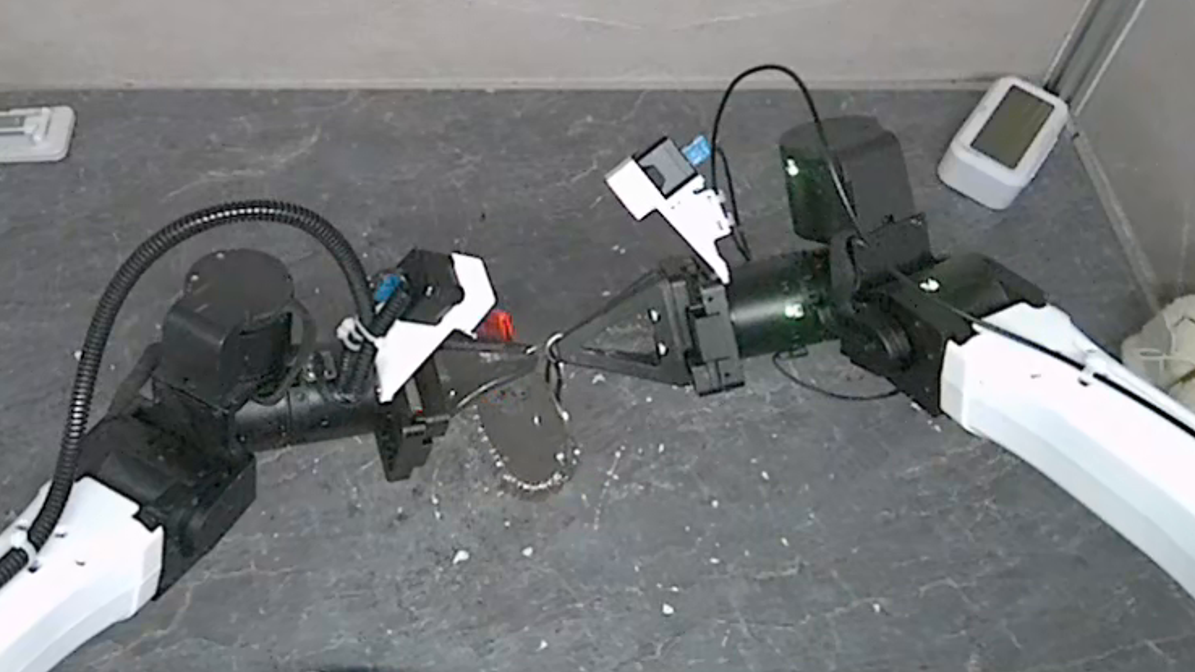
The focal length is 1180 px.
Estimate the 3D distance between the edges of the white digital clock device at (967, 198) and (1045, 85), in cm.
16.0
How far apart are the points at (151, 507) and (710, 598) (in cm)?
49.6
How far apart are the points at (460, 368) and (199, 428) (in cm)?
15.1
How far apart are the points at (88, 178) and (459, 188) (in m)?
0.37
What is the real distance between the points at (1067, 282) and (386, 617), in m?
0.69
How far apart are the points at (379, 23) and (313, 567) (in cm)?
55.7
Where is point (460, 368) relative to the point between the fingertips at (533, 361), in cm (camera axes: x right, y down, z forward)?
-4.5, -0.3, -4.5
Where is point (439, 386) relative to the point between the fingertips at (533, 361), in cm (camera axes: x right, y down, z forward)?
-5.7, 0.6, -5.7
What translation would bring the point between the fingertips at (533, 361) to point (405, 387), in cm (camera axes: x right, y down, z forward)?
-7.6, 0.4, -7.0
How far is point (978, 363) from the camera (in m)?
0.58
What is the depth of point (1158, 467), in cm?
50.2
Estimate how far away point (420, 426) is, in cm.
64.9
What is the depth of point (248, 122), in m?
1.21
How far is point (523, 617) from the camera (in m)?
0.89
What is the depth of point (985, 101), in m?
1.18
